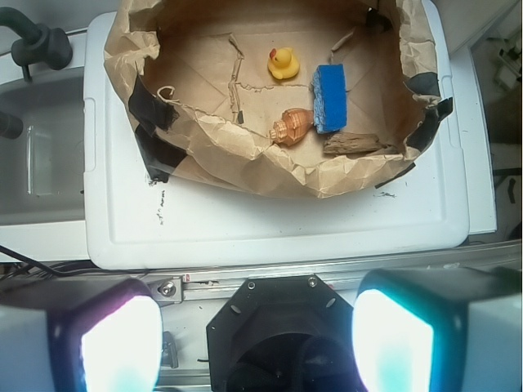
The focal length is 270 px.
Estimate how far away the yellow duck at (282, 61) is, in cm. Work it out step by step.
Real size ≈ 3.0 cm
Edge pixels: (281, 48), (285, 78)
Size in pixels = √((285 − 281)² + (78 − 48)²) = 30 px
Distance = focal length × real size / size in pixels = 270 × 3.0 / 30 = 27.0 cm
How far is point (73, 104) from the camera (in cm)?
30.6
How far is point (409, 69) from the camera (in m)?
0.188
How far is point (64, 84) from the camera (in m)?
0.308
